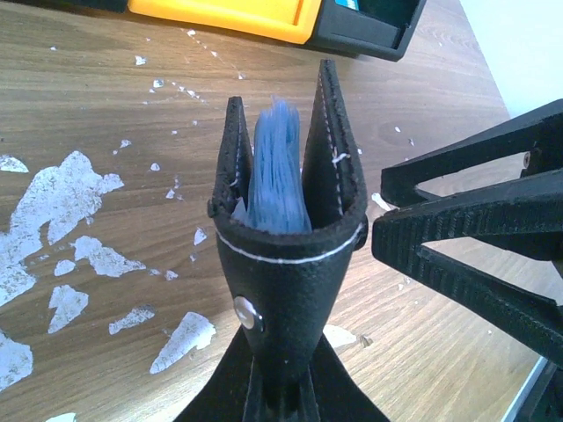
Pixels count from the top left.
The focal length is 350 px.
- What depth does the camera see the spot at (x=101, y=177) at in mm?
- Depth: 160 mm.
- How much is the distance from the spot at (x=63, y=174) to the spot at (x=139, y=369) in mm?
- Straight line: 91 mm.
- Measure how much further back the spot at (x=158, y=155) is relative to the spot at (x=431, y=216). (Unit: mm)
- Close to 75 mm.
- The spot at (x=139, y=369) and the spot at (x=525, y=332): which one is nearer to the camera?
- The spot at (x=525, y=332) sits closer.
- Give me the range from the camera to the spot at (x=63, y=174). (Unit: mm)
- About 151 mm.
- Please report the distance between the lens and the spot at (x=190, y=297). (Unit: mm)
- Around 168 mm.
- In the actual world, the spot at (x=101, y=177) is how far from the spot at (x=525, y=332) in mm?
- 175 mm or so.
